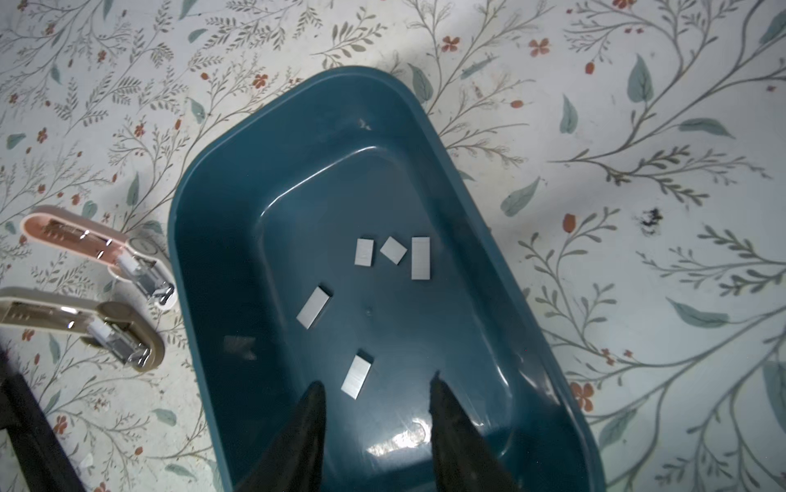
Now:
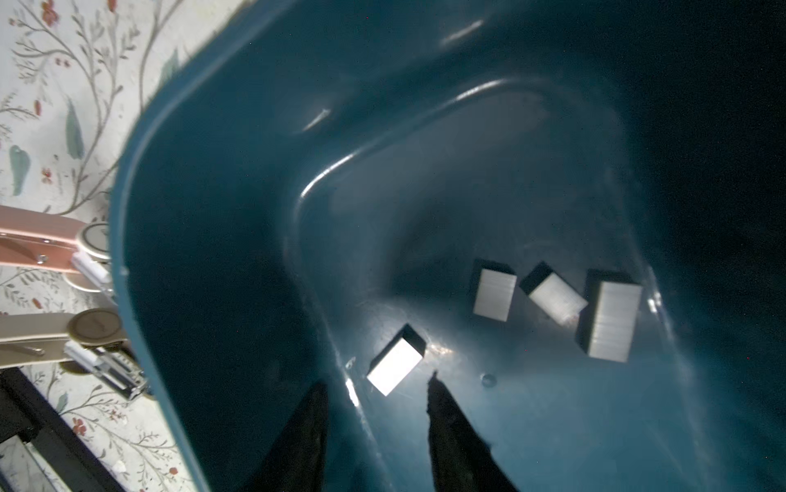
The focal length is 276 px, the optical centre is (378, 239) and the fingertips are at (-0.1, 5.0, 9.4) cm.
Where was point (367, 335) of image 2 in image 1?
[297, 291]
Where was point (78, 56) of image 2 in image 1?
[150, 150]
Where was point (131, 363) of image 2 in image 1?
[133, 341]
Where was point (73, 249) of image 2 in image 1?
[119, 252]
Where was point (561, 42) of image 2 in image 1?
[381, 135]
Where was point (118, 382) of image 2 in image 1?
[121, 355]
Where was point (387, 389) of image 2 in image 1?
[308, 324]
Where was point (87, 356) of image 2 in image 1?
[102, 334]
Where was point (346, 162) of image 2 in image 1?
[290, 191]
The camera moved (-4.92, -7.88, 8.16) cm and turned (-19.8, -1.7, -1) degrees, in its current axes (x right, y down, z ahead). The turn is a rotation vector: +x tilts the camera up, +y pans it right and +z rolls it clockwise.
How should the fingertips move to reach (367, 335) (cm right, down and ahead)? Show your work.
In image 1: (297, 291)
Lens distortion: small
With the camera's turn undone = (297, 291) rotated by (19.8, 1.7, 1) degrees = (306, 193)
Disparity in y = 193 - 335 = -142 px
Pixels from centre = 193 - 239 = -46 px
Depth = (focal length * move down - pixels from centre * move ahead) / disparity = (276 * (-7.88) - (-46) * 8.16) / (-142) = (-2174.88 - (-375.36)) / (-142) = -1799.52 / (-142) = 12.7 cm
Right of the camera ≈ -0.5 cm
Down from the camera ≈ 4.2 cm
From the fingertips = (right, down, depth) - fingertips = (-0.5, 4.2, 12.7) - (-0.1, 5.0, 9.4) = (-0.4, -0.8, 3.3) cm
Would closing now pinch that exact spot? no
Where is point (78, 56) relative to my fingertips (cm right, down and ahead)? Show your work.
In image 1: (150, 150)
Lens distortion: small, but non-square pixels can throw off triangulation
Depth by eye ≈ 15.1 cm
Right of the camera ≈ -16.5 cm
Down from the camera ≈ -9.4 cm
From the fingertips = (right, down, depth) - fingertips = (-16.5, -9.4, 15.1) - (-0.1, 5.0, 9.4) = (-16.4, -14.4, 5.7) cm
Would closing now pinch that exact spot? no
